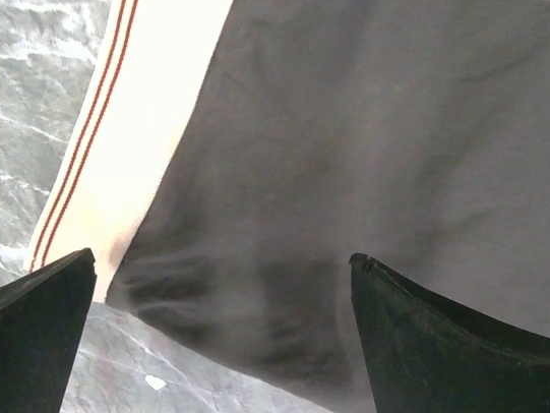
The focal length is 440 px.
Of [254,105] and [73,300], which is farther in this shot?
[254,105]

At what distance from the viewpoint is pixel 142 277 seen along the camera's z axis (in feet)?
0.602

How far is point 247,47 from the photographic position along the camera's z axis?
14.0cm

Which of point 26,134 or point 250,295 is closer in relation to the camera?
point 26,134

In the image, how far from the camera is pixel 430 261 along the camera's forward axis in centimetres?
17.5

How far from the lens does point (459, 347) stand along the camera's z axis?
7.9 cm

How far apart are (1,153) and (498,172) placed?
0.181 meters

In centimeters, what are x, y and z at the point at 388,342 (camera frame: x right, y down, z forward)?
(2.8, 3.4, 11.3)

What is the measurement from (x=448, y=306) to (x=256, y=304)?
10.1cm

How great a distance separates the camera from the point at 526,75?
0.143 m

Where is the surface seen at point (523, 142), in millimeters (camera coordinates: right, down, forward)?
(81, -21, 152)

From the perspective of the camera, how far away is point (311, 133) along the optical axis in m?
0.153

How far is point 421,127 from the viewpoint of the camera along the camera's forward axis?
151 millimetres

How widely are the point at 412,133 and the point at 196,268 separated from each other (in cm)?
9.7

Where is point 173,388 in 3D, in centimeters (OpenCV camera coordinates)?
(-5.1, 9.0, 21.5)

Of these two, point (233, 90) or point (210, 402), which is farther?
point (210, 402)

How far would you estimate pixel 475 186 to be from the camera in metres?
0.160

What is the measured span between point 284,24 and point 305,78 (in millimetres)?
18

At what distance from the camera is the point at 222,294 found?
186mm

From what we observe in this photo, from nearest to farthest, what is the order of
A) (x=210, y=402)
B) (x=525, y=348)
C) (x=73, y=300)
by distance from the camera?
(x=525, y=348) → (x=73, y=300) → (x=210, y=402)

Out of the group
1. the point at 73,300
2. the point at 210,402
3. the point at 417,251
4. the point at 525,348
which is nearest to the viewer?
the point at 525,348

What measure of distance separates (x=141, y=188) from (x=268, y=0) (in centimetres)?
8.0

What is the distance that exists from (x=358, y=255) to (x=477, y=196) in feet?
0.151
